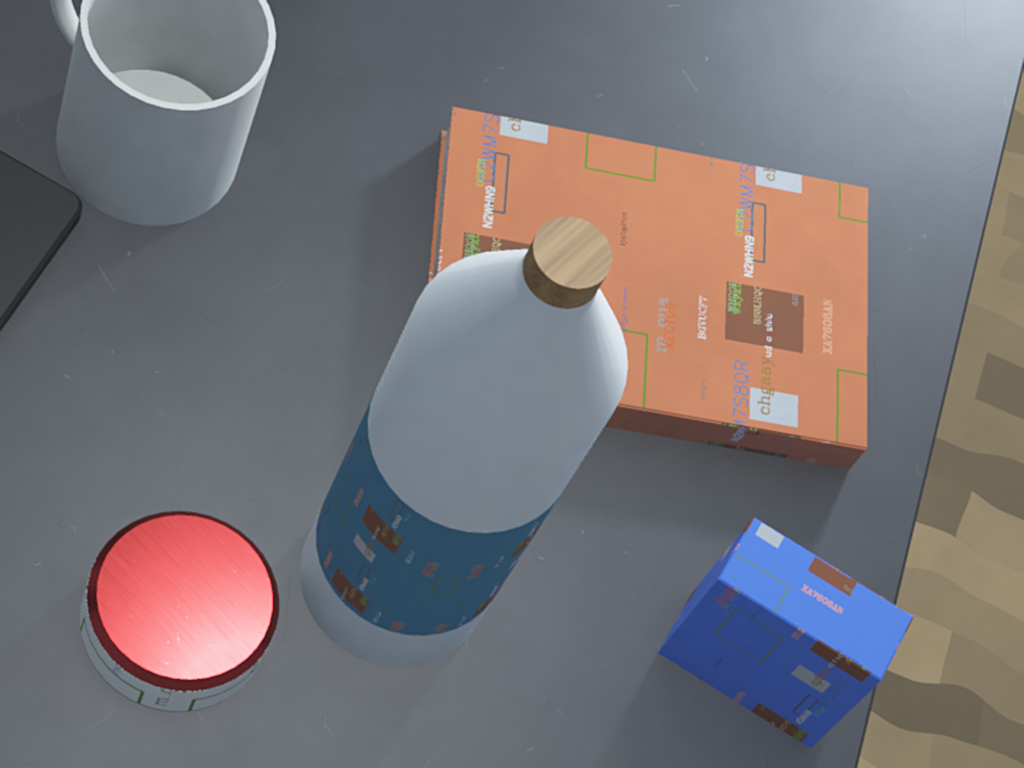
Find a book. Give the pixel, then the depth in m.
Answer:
(689, 277), 1.358 m

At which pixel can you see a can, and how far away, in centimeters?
[179,611], 120.1 centimeters

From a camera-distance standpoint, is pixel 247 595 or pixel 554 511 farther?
pixel 554 511

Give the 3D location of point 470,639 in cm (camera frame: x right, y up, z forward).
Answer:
(-1.9, -11.8, 126.8)

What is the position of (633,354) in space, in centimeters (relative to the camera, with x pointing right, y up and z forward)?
(5.9, 1.4, 133.0)

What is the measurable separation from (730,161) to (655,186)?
0.045 metres

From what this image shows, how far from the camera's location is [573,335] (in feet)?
3.364

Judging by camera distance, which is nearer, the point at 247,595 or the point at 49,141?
the point at 247,595

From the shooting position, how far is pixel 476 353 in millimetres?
1035

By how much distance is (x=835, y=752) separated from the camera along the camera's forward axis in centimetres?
128.9

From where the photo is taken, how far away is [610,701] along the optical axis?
1271 millimetres

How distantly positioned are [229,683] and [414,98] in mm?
345

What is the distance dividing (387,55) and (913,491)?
34.5 centimetres

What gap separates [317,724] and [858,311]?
1.154 ft

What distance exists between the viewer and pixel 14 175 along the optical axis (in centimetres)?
130.3

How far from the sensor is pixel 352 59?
1395mm

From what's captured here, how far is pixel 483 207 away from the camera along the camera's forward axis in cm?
134.7

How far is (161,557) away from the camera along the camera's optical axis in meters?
1.210

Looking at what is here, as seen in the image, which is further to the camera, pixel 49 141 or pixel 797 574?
pixel 49 141
